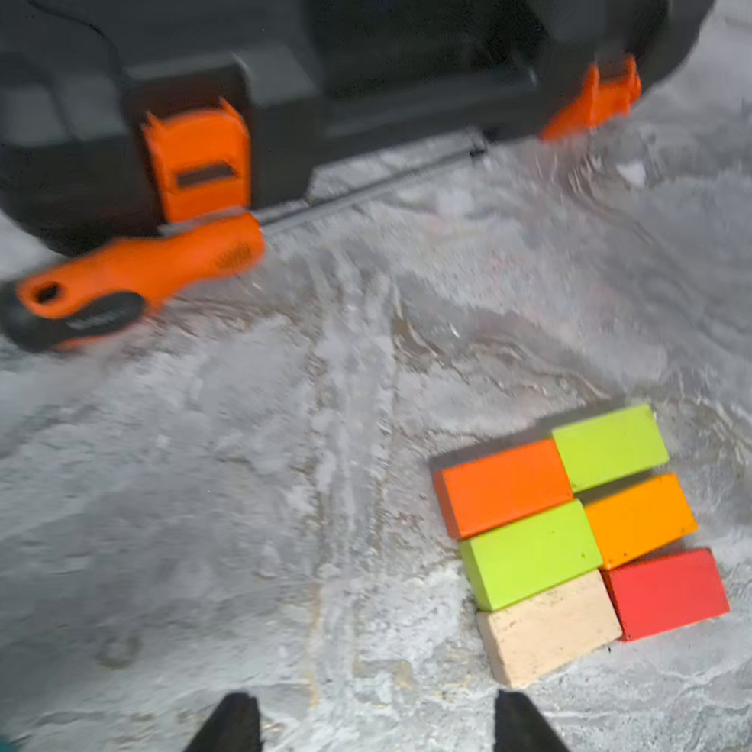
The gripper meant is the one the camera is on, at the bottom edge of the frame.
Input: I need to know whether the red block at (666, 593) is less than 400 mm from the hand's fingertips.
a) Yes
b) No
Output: a)
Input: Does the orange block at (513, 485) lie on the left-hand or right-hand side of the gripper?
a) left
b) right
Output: b)
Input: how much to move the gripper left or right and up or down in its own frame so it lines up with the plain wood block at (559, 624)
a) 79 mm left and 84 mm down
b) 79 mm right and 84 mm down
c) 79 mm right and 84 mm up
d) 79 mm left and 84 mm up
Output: b)
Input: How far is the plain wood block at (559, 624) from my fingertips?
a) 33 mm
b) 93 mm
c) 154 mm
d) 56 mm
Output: c)
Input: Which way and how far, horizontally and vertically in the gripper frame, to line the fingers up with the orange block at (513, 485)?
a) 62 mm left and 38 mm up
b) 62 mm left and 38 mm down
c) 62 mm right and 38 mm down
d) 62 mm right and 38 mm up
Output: c)
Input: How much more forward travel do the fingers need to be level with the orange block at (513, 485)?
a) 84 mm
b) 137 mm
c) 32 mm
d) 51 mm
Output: b)
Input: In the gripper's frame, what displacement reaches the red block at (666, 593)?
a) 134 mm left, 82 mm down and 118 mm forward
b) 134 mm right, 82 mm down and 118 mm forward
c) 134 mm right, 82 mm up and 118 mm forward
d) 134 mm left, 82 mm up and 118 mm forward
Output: b)
